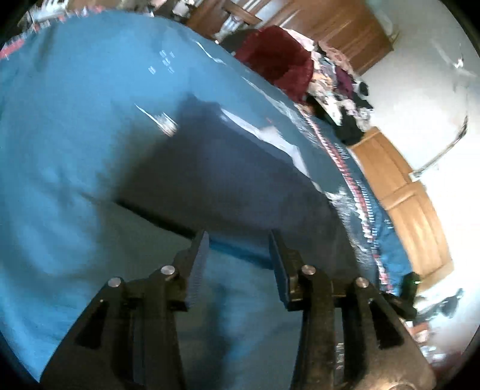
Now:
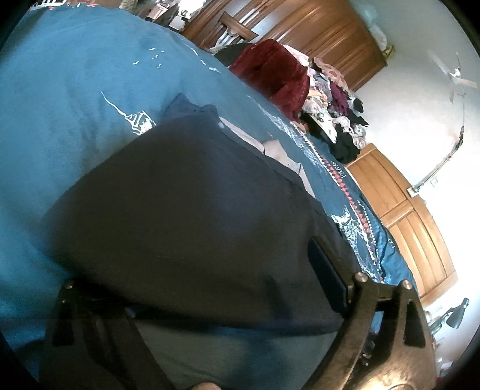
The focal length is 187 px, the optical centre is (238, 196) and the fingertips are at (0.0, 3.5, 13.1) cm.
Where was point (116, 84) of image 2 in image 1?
[134, 90]
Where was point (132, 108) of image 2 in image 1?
[152, 110]
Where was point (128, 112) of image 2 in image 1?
[152, 114]
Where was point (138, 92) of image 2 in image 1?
[154, 95]
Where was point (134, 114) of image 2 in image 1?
[157, 115]
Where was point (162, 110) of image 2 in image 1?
[178, 110]
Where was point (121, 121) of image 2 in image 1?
[147, 122]
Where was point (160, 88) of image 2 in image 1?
[173, 89]
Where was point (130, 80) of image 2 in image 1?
[145, 85]
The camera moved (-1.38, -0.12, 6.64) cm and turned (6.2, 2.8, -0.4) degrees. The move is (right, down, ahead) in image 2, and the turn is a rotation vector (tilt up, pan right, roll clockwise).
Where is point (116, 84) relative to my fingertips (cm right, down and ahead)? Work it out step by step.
Match in image 1: (134, 90)
Lens distortion: too large to triangulate
Depth by eye ≈ 15.9 cm
Right of the camera ≈ -14.9 cm
Down from the camera ≈ -13.5 cm
Offset = (right, down, depth) - fingertips = (-14.9, -13.5, 15.9) - (0.0, 3.5, 13.1) = (-14.9, -17.0, 2.8) cm
Between the fingers? no
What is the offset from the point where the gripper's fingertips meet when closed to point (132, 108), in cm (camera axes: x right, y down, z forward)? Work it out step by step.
Match in image 1: (152, 110)
Lens distortion: too large to triangulate
Depth by eye ≈ 16.2 cm
Right of the camera ≈ -11.6 cm
Down from the camera ≈ -9.5 cm
Offset = (right, down, depth) - fingertips = (-11.6, -9.5, 16.2) - (0.0, 3.5, 13.1) = (-11.6, -13.0, 3.1) cm
Between the fingers? no
